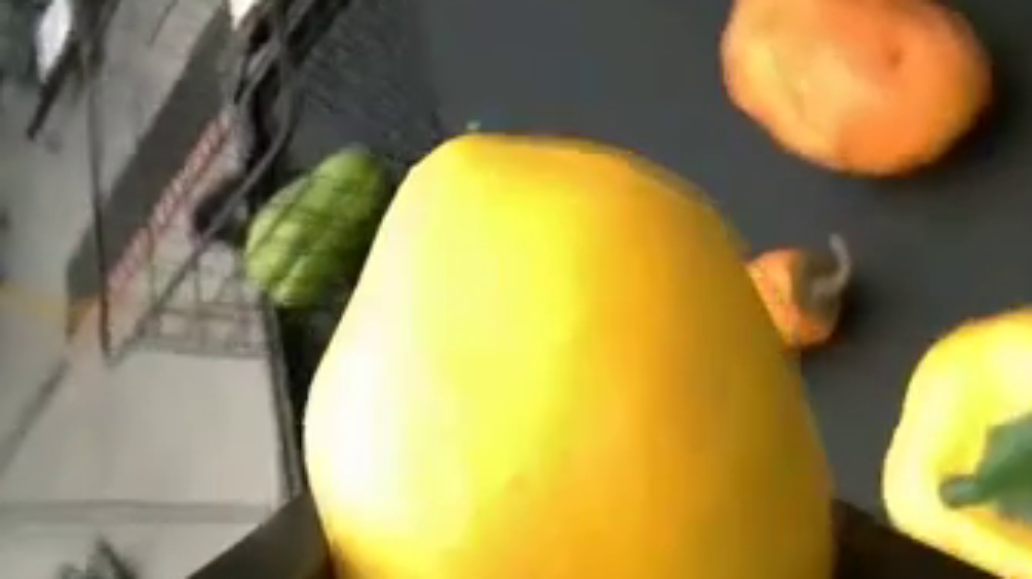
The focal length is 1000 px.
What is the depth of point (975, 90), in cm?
30.4
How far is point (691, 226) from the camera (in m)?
0.091
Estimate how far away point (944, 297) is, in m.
0.328
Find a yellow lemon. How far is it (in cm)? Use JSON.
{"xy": [568, 488], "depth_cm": 8.1}
